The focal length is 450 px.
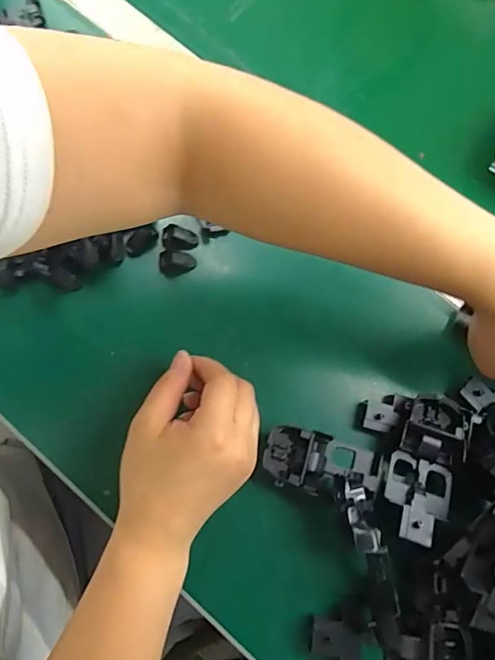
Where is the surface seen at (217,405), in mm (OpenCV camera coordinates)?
(-18, 45, 271)

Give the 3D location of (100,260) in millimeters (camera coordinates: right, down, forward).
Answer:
(-115, -55, 350)

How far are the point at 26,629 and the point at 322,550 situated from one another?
0.766 feet

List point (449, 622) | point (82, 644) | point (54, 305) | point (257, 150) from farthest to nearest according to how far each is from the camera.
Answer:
point (54, 305), point (449, 622), point (82, 644), point (257, 150)

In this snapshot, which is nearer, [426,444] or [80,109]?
[80,109]

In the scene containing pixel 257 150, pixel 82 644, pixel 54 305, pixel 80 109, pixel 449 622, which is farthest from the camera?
pixel 54 305

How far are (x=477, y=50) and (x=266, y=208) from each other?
899mm

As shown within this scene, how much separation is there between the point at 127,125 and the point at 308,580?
0.298 meters

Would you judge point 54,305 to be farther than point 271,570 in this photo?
Yes

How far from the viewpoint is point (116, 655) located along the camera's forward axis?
25.4 centimetres

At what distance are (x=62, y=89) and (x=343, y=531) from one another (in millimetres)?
309

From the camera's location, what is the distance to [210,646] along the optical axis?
50.7 centimetres

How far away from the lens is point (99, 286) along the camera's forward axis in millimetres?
362

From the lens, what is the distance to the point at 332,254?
26.6 centimetres

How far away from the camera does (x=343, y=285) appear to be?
0.380 m

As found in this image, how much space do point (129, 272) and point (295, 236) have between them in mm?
165

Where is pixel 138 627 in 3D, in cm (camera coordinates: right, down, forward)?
(-6.5, 17.6, 26.5)

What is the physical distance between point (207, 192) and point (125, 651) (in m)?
0.260

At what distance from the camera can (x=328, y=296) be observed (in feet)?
1.240

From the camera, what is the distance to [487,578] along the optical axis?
0.863 feet

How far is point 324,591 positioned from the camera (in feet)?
1.006

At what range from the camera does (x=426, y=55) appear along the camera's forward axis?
890 millimetres
